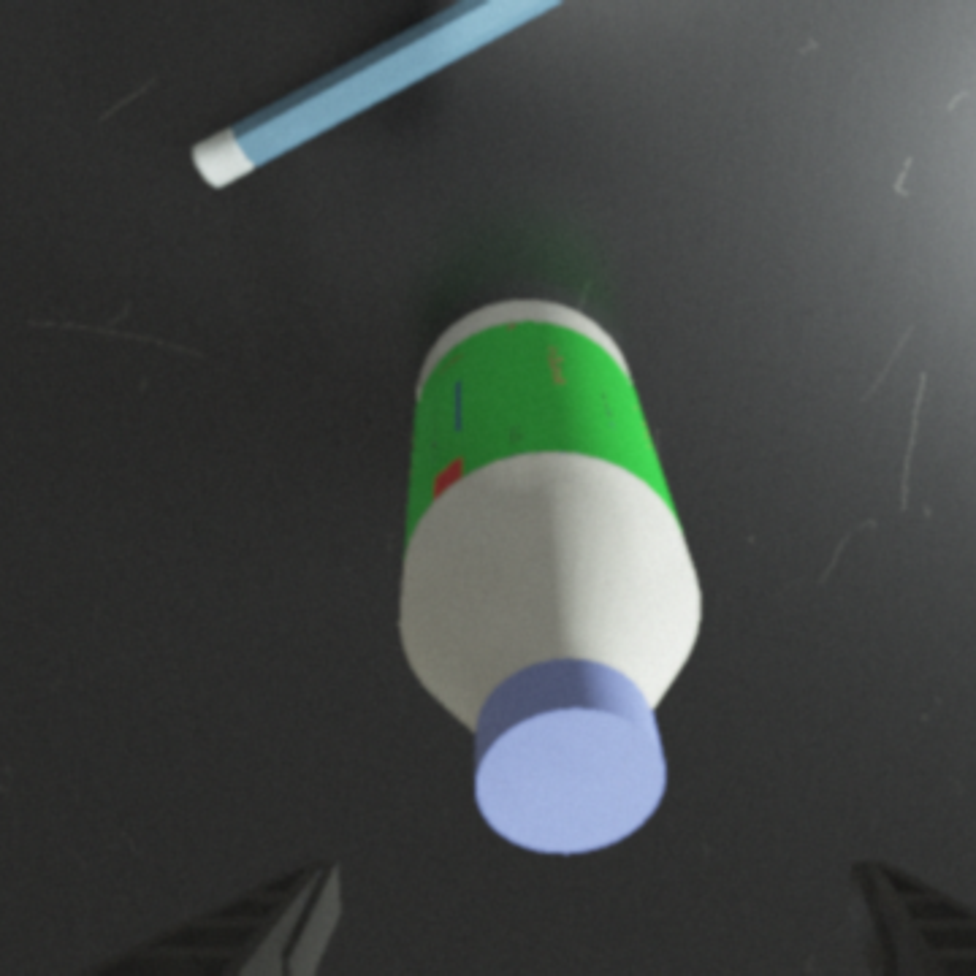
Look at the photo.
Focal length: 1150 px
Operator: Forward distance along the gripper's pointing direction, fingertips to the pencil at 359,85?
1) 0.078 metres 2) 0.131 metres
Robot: 2) 0.131 metres
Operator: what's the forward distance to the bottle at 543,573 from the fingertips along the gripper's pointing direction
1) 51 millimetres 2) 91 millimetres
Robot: 1) 51 millimetres
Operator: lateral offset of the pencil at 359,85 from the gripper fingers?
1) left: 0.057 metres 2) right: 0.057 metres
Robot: 1) left: 0.057 metres
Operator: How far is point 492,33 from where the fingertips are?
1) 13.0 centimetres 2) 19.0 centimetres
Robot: 2) 19.0 centimetres
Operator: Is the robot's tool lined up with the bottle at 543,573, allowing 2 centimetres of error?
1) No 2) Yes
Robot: 1) No
